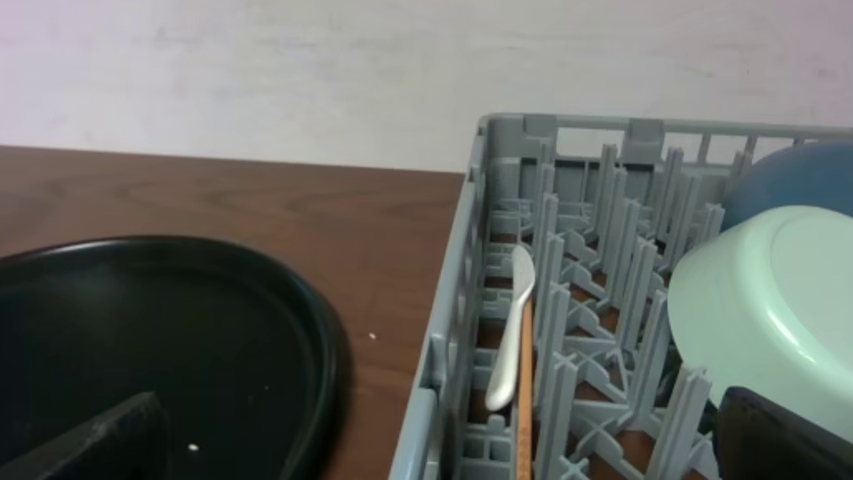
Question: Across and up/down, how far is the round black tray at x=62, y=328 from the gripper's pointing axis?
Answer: To center the round black tray at x=62, y=328 on the tool axis, the gripper moves 10.6 inches left and 5.6 inches down.

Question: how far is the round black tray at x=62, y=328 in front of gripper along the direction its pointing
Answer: For the fingertips to be even with the round black tray at x=62, y=328, the arm must advance 9.6 inches.

